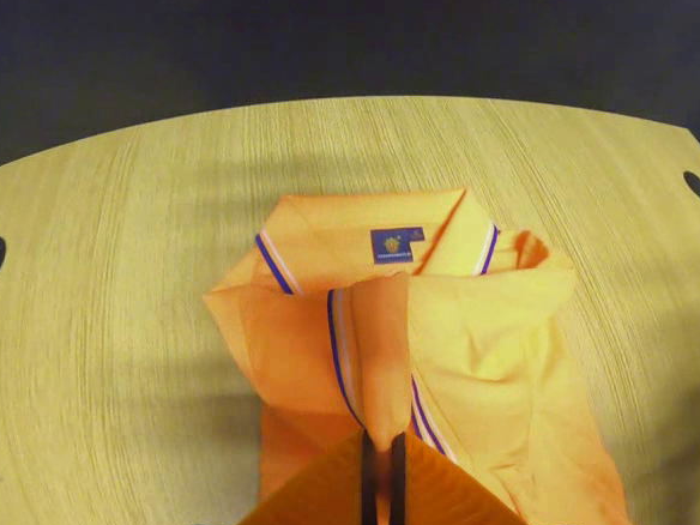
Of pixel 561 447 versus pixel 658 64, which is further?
pixel 658 64

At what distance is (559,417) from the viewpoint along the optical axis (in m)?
0.218

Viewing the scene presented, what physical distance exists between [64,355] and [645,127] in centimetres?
74.5

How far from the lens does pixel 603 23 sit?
242 mm

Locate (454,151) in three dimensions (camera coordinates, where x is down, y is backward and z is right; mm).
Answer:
(-121, -341, 97)

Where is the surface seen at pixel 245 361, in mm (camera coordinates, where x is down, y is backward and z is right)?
(68, -224, -66)

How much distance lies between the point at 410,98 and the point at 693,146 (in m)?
0.488

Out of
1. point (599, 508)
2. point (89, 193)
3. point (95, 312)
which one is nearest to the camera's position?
point (599, 508)

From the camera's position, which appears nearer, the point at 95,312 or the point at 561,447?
the point at 561,447

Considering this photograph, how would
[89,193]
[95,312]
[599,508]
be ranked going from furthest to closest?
[89,193] → [95,312] → [599,508]

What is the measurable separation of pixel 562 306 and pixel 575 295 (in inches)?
0.75

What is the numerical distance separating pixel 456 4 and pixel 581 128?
244 mm

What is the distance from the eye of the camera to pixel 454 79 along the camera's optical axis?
347 mm

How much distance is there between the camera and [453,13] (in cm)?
25.5

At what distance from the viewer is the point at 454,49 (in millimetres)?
303

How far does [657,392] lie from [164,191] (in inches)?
18.50

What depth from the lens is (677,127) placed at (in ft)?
1.398

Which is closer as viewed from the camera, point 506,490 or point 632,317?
point 506,490

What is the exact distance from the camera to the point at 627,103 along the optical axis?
0.380m

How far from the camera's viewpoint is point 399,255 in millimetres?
278

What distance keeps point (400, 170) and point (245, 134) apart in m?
0.154

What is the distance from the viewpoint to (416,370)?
0.230 meters

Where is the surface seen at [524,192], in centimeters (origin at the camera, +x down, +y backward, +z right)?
(-7.5, -32.1, 15.8)
